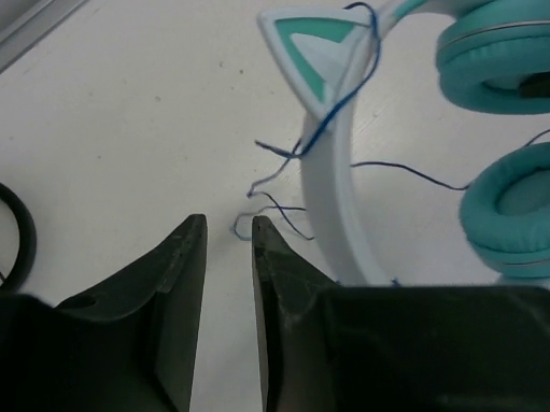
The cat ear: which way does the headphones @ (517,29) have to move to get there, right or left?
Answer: Left
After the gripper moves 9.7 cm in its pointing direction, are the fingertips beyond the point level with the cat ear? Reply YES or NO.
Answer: YES
